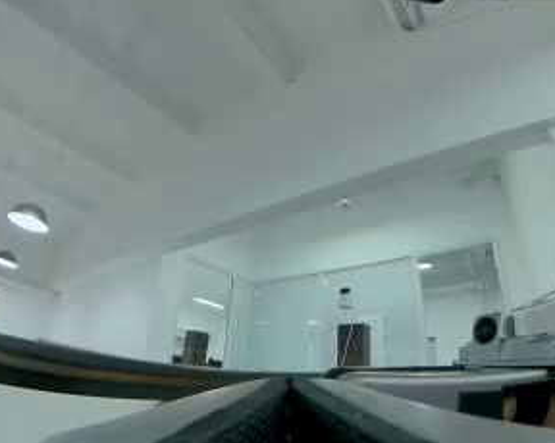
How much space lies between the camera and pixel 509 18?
5.983 ft

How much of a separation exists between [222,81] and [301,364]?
162.15 inches

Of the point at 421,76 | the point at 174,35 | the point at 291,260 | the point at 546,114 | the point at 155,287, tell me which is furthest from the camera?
the point at 291,260

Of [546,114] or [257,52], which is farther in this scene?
[257,52]

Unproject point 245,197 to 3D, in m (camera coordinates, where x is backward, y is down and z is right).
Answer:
(-2.783, -0.232, -0.305)

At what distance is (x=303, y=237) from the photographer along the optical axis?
4.921 m

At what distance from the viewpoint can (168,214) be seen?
3.562 m

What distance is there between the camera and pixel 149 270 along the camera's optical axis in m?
4.135

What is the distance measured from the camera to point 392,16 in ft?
7.376

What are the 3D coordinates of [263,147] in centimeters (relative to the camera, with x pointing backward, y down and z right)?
(-292.8, -75.6, -14.8)

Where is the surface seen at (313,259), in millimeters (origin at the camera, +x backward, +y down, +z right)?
(-4675, 610, 579)

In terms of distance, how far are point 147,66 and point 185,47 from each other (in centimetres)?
57.7

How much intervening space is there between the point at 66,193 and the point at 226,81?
395.4cm

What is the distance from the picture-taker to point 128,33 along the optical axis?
9.178ft

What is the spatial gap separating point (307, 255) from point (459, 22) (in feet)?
12.275

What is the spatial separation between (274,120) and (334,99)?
68.7cm

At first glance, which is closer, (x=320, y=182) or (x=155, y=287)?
(x=320, y=182)

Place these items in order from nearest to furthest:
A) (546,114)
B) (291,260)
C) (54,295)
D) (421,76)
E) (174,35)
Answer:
(546,114), (421,76), (174,35), (291,260), (54,295)

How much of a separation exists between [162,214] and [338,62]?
273.8 cm

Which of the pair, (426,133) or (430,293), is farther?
(430,293)

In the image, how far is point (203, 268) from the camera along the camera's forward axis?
184.22 inches

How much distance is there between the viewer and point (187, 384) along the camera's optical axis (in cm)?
64.8

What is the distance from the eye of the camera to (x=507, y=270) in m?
3.005
